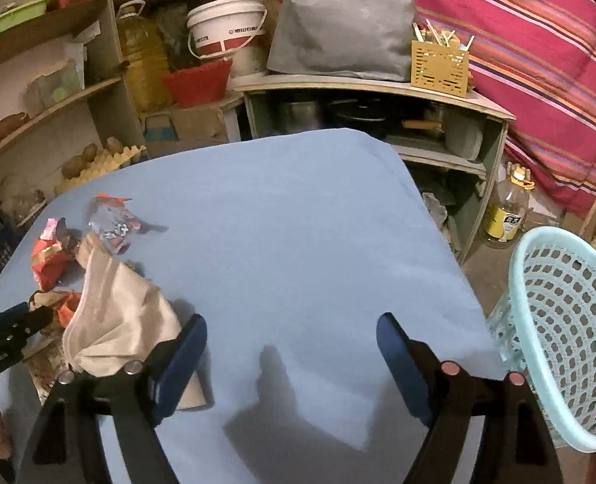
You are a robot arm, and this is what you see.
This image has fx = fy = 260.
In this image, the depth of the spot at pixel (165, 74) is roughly 73.5 centimeters.
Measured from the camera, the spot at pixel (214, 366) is 15.1 centimeters away.
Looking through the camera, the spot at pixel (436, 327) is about 15.6 centimeters away.
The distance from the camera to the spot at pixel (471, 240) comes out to 73.5 centimeters.
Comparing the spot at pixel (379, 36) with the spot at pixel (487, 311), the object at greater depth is the spot at pixel (487, 311).
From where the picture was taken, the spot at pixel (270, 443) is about 11.3 centimeters away.
